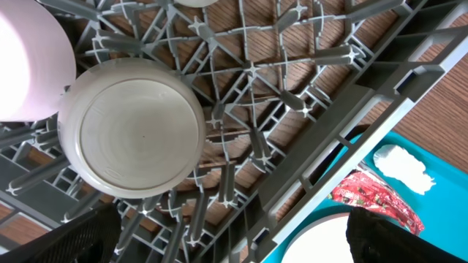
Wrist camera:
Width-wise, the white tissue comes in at 31 mm.
